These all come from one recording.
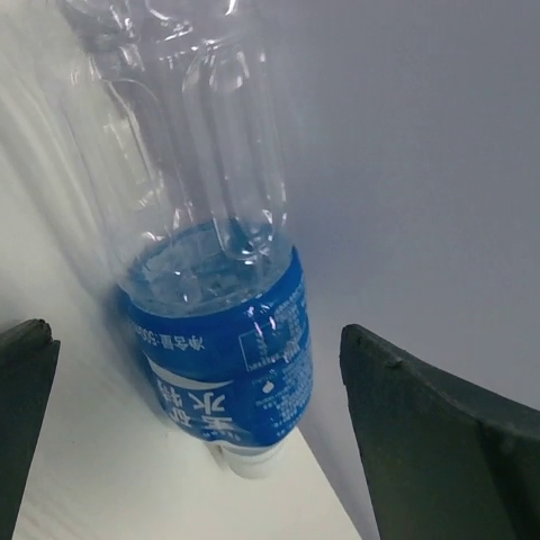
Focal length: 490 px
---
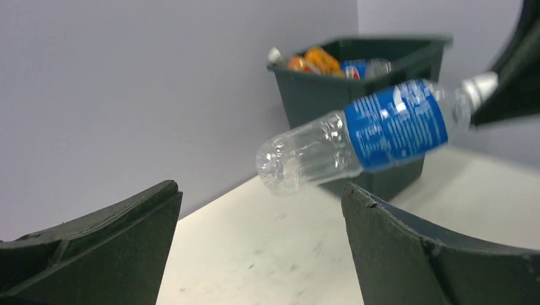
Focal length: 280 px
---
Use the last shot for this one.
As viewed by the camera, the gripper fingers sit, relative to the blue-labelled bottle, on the left.
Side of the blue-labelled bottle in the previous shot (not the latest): left.
